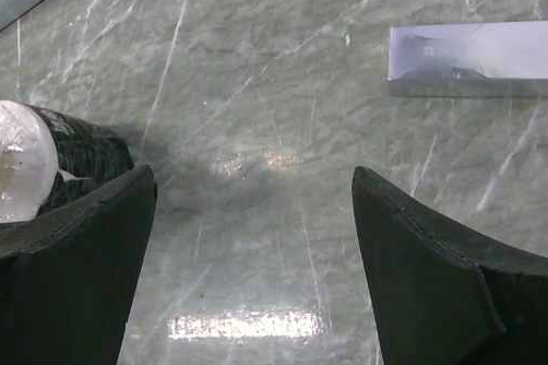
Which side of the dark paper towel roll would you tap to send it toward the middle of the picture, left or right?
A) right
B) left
B) left
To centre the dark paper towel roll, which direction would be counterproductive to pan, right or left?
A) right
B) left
A) right
